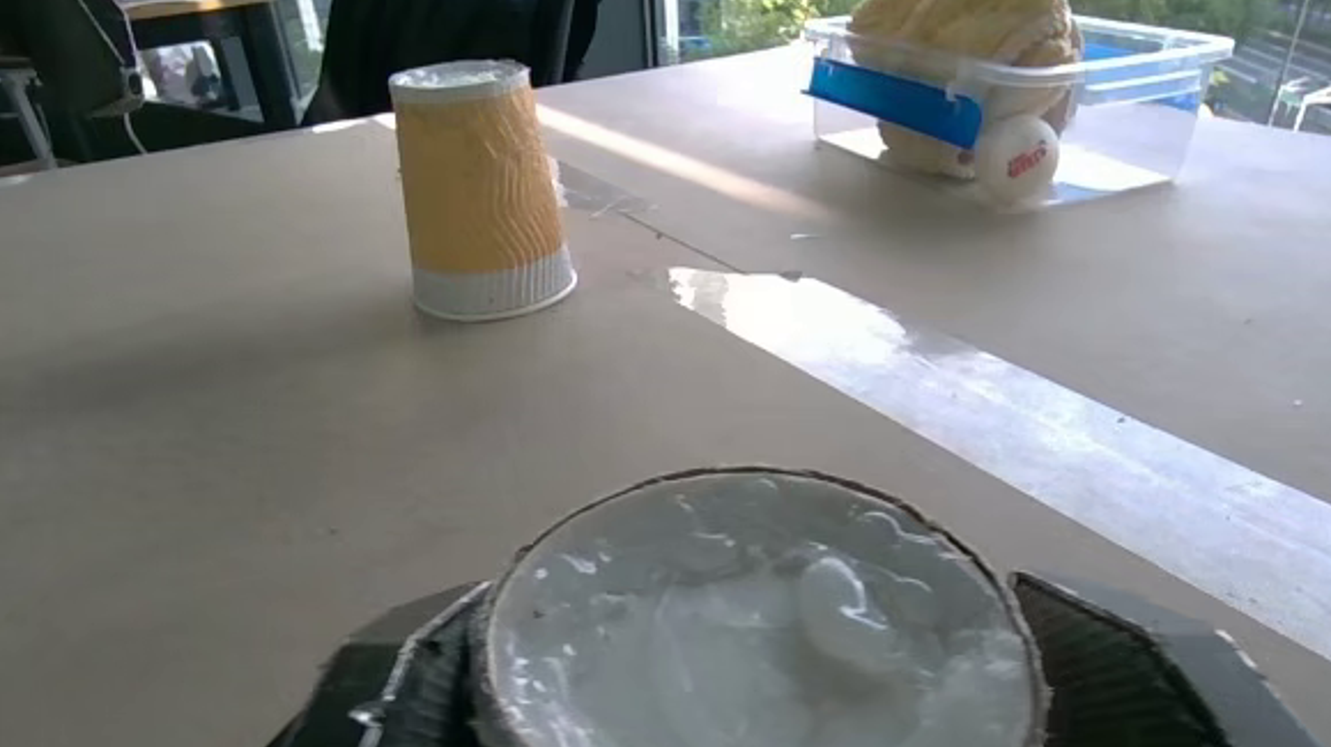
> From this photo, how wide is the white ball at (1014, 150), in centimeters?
Probably around 3.8 cm.
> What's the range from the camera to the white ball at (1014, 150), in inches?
It's 17.1 in away.
